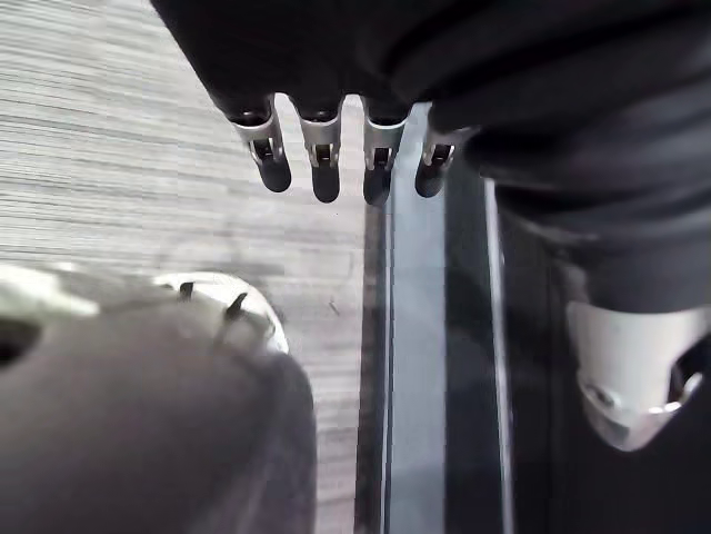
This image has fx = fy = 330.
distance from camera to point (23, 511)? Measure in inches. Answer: around 4.1 in
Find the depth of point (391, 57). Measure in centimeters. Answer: around 6.5 cm
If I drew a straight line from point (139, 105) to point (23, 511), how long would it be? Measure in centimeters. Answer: around 63.4 cm
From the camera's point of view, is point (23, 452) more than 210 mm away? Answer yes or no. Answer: no
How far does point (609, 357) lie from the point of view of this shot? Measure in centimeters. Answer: around 8.9 cm
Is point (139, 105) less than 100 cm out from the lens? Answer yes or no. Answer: yes
